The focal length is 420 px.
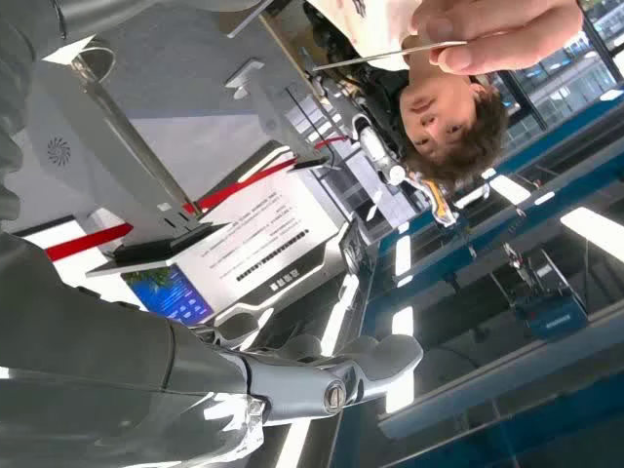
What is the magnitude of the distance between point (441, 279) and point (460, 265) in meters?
0.243

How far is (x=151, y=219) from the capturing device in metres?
1.512

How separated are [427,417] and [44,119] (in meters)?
2.432

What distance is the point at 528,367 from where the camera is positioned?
87.56 inches

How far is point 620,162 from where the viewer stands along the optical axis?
12.545ft

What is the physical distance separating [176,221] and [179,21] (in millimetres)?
1548

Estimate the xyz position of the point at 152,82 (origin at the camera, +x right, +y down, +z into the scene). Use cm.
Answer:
(-108.7, -103.4, 284.5)

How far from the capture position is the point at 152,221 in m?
1.521

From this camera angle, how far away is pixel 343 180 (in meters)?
7.146

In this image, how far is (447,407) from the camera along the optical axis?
2.431 m

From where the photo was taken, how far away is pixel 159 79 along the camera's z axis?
9.386ft

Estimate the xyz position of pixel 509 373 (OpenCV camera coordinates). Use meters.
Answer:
(1.068, 0.758, 2.269)

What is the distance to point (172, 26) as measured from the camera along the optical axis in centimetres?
245.6

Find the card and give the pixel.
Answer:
(389,54)
